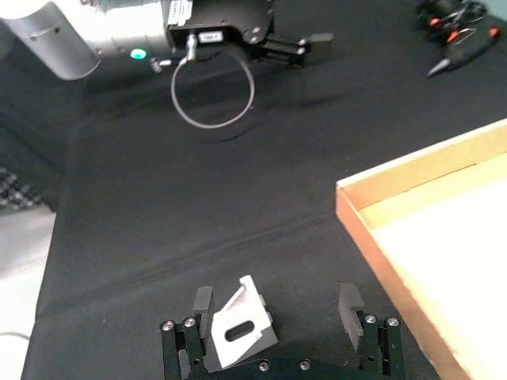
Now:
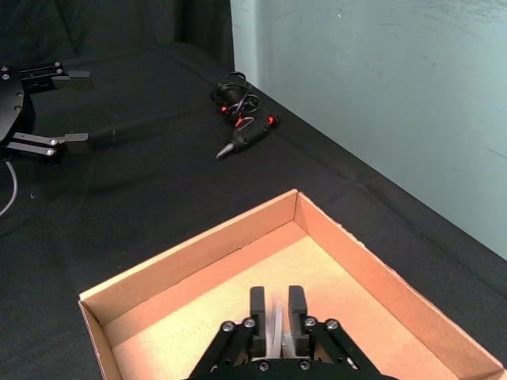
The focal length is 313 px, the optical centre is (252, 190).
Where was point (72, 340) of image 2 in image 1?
[318, 223]
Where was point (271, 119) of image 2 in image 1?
[493, 31]
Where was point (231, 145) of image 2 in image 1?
[447, 60]
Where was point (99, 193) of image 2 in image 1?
[310, 106]
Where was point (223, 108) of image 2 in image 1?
[434, 21]
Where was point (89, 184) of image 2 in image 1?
[298, 98]
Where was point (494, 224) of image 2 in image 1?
out of view
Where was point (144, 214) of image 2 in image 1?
[359, 127]
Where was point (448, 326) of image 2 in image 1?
out of view
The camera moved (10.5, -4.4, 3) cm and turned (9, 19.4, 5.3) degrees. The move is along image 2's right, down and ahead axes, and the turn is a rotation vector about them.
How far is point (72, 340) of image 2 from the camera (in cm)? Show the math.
In image 1: (318, 223)
Lens distortion: small
Without the rotation = (318, 223) rotated by (-9, -19.4, -5.3) degrees = (216, 272)
Parallax in x = 216 − 72 = 144 px
Pixels from centre = 216 − 252 = -36 px
Depth = (focal length × move right − pixels from centre × move ahead) ÷ parallax = (313 × 10.5 − (-36) × 3) ÷ 144 = (3286.5 − (-108)) ÷ 144 = 3394.5 ÷ 144 = 23.6 cm
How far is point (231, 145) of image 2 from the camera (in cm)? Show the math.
In image 1: (447, 60)
Lens distortion: small
Without the rotation = (447, 60) rotated by (-9, -19.4, -5.3) degrees = (308, 117)
Parallax in x = 308 − 231 = 77 px
Pixels from centre = 308 − 252 = 56 px
Depth = (focal length × move right − pixels from centre × move ahead) ÷ parallax = (313 × 10.5 − 56 × 3) ÷ 77 = (3286.5 − 168) ÷ 77 = 3118.5 ÷ 77 = 40.5 cm
